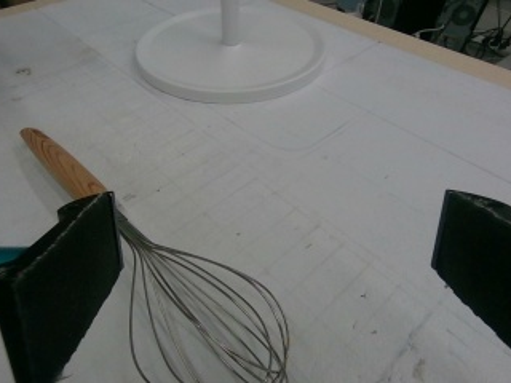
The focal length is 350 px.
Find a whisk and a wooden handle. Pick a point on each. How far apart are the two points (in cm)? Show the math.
Whisk: pixel (213, 315), depth ≈ 18.2 cm
Wooden handle: pixel (79, 181), depth ≈ 22.2 cm
Offset across the image ≈ 11.4 cm
Depth offset = 22.2 − 18.2 = 4.0 cm
Distance = √(offset across the image² + depth offset²) = √(11.4² + 4.0²) = 12.1 cm
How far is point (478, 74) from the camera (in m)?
0.348
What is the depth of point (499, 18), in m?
1.709
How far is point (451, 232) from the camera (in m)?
0.086
